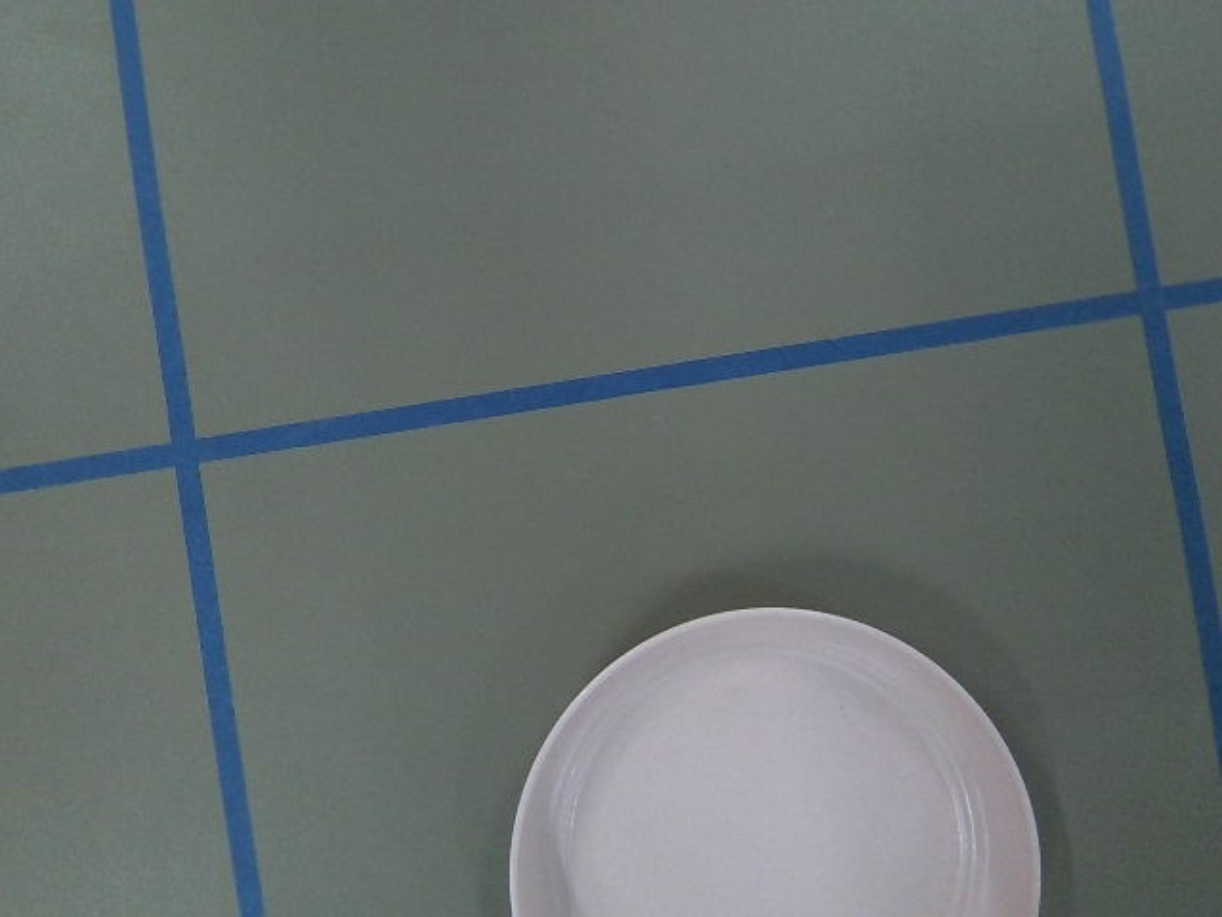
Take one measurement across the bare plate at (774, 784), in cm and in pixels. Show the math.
True size ≈ 17.9 cm
Edges: (535, 762), (1014, 762)
Apparent size = 1014 − 535 = 479 px
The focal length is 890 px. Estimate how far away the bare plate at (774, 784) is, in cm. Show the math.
Depth = focal length × true size / apparent size = 890 × 17.9 / 479 = 33.3 cm
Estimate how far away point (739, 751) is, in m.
0.353
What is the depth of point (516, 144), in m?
0.365
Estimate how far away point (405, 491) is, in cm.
36.2
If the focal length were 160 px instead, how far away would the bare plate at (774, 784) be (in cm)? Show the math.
Depth = focal length × true size / apparent size = 160 × 17.9 / 479 = 6.0 cm
